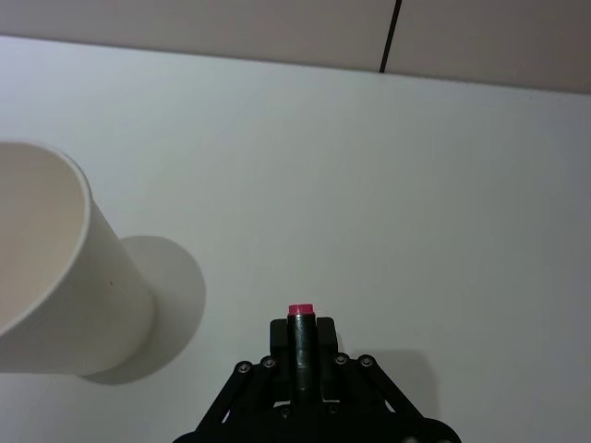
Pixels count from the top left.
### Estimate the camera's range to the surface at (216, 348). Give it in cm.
21.4

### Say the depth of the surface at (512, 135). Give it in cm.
27.7

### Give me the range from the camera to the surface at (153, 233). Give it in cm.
24.3

